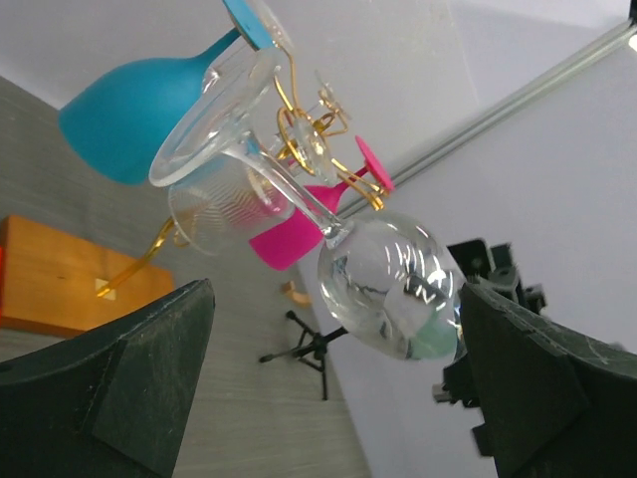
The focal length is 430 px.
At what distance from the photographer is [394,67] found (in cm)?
80.1

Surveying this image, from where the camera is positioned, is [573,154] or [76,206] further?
[573,154]

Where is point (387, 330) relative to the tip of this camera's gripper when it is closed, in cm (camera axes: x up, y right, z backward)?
(-2.7, 3.0, -6.7)

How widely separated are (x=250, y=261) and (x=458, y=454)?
550 millimetres

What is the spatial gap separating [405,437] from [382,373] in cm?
13.3

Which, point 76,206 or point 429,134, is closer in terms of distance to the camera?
point 76,206

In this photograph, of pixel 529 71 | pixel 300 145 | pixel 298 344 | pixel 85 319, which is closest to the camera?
pixel 300 145

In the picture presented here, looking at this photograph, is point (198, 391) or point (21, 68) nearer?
point (198, 391)

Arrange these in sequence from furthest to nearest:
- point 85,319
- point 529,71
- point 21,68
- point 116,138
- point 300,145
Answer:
point 529,71
point 21,68
point 85,319
point 116,138
point 300,145

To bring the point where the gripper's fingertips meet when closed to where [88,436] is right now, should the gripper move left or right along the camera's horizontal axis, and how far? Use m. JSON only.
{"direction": "left", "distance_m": 0.047}

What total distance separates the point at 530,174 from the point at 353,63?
0.47 metres

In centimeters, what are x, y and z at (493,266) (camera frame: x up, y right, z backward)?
(-2.3, 14.7, -35.2)

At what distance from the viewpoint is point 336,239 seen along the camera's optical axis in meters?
0.22

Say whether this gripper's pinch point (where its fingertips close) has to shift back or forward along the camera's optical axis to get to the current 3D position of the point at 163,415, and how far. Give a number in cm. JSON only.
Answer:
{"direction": "back", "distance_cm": 3.7}

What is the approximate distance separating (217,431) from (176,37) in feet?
1.81

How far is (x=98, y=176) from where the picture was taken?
2.059ft

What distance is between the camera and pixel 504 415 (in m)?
0.11

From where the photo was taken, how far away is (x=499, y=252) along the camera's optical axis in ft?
1.17

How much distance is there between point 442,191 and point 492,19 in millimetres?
376

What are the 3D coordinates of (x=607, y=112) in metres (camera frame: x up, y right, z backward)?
(0.272, 0.621, -0.880)

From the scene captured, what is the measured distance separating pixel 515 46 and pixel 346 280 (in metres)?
0.85

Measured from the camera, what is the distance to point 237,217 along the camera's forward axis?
31.7 cm

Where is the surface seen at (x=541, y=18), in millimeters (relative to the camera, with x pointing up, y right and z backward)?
(433, 439, -814)

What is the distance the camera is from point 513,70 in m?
0.90

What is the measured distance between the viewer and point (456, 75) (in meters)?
0.86

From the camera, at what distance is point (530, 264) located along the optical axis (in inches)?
33.67

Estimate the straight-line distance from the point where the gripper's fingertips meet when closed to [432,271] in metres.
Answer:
0.08
